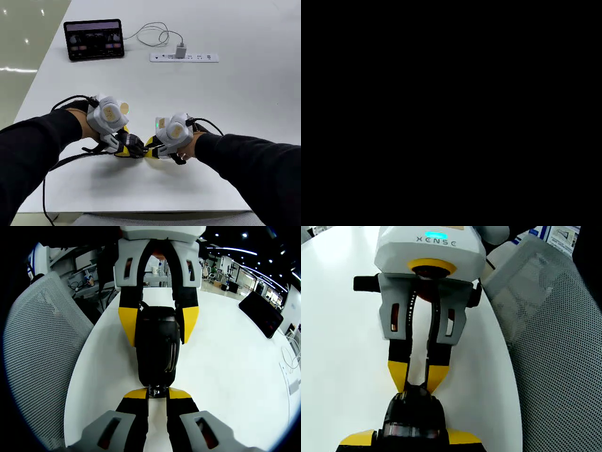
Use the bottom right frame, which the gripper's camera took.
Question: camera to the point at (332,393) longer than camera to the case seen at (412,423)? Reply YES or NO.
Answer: YES

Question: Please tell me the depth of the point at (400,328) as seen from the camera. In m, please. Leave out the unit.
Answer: 0.136

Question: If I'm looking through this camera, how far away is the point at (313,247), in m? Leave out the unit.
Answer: 0.479

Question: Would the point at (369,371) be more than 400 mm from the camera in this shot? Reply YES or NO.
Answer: NO

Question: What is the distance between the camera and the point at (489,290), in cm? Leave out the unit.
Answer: 37.1

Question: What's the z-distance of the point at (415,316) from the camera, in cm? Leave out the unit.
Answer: 24.8

